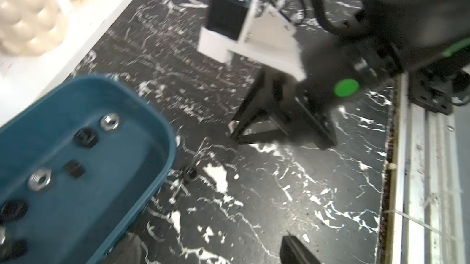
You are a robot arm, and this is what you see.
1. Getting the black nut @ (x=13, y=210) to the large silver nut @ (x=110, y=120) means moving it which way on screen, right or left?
Right.
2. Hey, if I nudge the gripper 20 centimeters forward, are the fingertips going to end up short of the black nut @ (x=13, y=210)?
No.
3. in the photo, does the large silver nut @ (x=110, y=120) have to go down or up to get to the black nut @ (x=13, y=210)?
Down.
